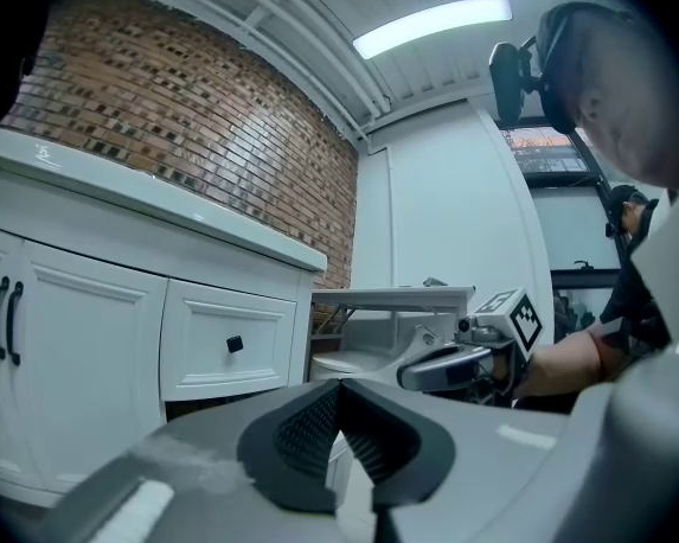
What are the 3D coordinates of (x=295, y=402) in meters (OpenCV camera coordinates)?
(-0.019, 0.059, 0.067)

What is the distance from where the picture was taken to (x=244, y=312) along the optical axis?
1.113ft

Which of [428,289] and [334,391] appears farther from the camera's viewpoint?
[428,289]

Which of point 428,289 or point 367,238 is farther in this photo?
point 367,238

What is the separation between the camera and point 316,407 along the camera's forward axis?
0.070 m

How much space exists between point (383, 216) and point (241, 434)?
4.771ft

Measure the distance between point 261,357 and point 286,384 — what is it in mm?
107

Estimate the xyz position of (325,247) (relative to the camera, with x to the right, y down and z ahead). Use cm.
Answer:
(-9.5, -16.5, 120.0)

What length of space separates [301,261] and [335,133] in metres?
1.617

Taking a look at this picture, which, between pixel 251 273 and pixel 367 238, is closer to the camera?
pixel 251 273

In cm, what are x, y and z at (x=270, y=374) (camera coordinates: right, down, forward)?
(-16.2, 24.3, 36.7)

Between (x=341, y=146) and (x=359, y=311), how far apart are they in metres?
1.472

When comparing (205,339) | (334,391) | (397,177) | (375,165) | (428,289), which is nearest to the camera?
(334,391)

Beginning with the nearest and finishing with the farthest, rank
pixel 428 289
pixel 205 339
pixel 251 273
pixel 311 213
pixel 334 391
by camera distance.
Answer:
1. pixel 334 391
2. pixel 205 339
3. pixel 251 273
4. pixel 428 289
5. pixel 311 213

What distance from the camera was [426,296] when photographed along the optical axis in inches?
22.92

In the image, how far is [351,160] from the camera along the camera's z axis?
1.584 m

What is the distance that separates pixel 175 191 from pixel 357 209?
1.430 m

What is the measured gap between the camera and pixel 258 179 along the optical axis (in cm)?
84.6

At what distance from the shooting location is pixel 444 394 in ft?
0.601

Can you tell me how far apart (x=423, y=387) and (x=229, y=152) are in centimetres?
110.9

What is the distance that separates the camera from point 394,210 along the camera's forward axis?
1.310 meters

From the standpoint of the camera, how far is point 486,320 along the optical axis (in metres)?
0.194

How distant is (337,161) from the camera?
1.406 meters
